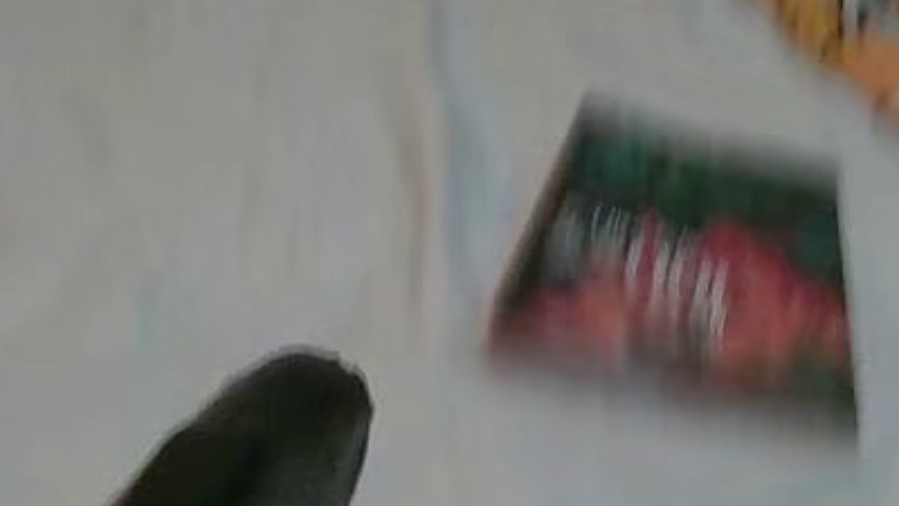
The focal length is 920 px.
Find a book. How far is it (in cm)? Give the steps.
Pixel: (682, 264)
Edges: (528, 227), (847, 292)
Size in the image = sqrt((847 - 528)^2 + (292 - 227)^2) = 326 px
Real size ≈ 13.9 cm
Distance from the camera = focal length * real size / size in the image = 920 * 13.9 / 326 = 39.2 cm
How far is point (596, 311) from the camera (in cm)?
34.9
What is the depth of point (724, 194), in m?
0.440
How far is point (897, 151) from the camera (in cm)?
51.5
